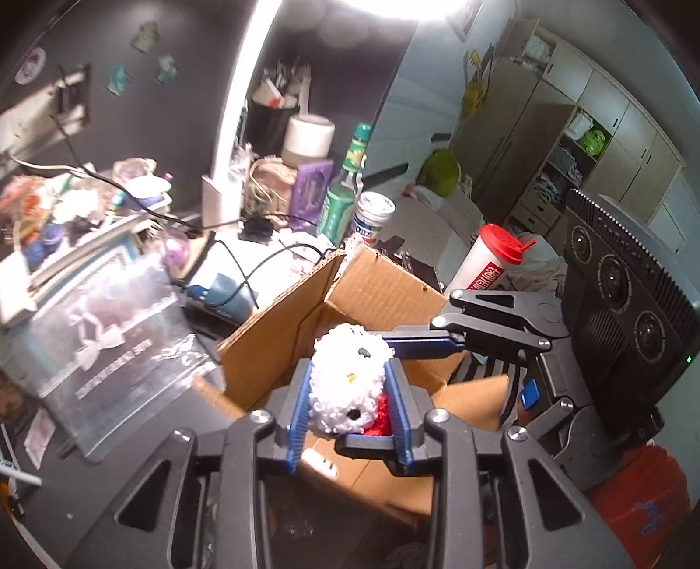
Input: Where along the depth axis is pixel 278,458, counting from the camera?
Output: 6.8 centimeters
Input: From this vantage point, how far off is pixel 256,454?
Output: 6.5 centimeters
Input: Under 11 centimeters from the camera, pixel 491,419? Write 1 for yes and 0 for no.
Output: 0
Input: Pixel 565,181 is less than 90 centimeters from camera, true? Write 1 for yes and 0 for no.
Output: 0
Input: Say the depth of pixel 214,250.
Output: 30.7 centimeters
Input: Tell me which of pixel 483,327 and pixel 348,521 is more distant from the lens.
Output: pixel 348,521
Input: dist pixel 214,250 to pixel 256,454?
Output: 30.0 centimeters
